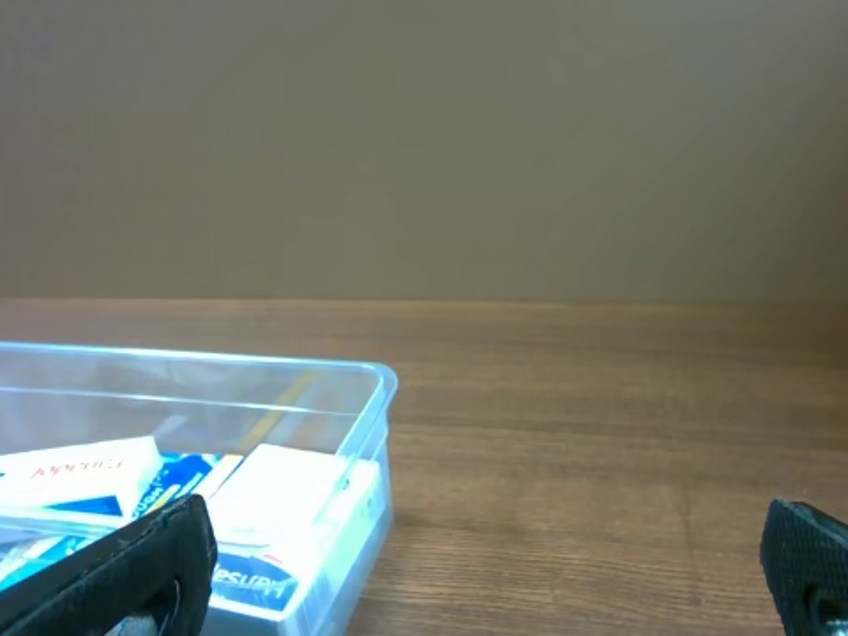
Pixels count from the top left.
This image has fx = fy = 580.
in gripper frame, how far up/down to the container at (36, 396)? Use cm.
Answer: down by 13.2 cm
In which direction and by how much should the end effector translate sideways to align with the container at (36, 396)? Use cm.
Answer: left by 31.0 cm
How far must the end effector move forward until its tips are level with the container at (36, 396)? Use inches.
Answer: about 9.6 in
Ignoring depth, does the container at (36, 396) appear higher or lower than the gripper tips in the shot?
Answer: higher
